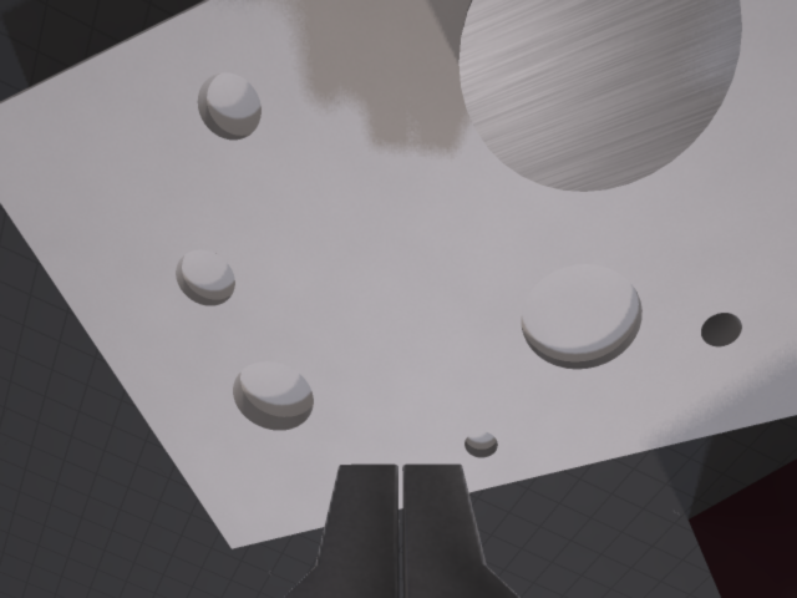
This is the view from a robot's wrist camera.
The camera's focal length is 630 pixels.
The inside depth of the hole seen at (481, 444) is 4 mm.
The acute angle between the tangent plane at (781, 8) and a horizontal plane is 0°.
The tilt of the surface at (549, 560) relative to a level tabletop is 0°.
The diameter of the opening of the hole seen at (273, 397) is 24 mm.
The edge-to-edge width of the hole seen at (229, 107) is 15 mm.
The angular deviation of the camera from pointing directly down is 26°.
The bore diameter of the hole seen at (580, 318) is 30 mm.
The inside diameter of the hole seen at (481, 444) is 10 mm.
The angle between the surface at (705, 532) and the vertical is 0°.
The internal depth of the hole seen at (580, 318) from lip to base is 4 mm.
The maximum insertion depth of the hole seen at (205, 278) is 4 mm.
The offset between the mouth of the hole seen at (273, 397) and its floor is 7 mm.
